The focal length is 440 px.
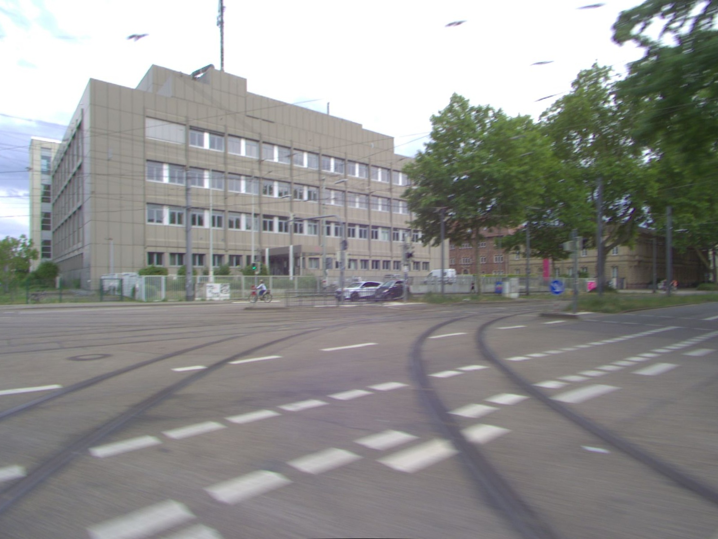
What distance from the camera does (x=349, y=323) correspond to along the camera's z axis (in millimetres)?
16284

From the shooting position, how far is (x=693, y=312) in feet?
73.9

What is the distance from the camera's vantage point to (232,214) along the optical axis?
55.7 m

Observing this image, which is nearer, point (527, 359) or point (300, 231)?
point (527, 359)

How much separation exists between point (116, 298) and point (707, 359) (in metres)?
37.5

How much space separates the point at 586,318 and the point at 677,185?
102 ft

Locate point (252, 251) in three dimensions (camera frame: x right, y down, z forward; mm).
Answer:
(-13762, -2267, 56991)

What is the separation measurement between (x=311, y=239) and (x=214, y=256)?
732 inches

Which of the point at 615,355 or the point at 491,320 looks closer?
the point at 615,355

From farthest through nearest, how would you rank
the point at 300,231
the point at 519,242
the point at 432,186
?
the point at 300,231
the point at 519,242
the point at 432,186

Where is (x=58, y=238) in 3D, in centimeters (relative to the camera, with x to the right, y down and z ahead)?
(-5007, -492, 7358)

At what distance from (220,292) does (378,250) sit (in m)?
37.9

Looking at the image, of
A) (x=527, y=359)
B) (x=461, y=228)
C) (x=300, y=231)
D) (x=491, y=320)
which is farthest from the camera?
(x=300, y=231)

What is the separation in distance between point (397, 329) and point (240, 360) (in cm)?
643

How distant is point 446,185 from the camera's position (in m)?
30.5

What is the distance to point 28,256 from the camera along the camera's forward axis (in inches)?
1358

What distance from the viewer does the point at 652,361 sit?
8.68 m

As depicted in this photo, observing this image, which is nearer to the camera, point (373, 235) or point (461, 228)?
point (461, 228)

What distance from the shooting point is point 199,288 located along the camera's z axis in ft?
115

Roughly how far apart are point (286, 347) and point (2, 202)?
24.6 metres

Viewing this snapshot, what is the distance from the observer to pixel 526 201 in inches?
1375

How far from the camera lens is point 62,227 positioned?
230ft

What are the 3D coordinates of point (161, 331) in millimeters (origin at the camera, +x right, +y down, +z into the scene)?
(-6072, 1840, 13499)
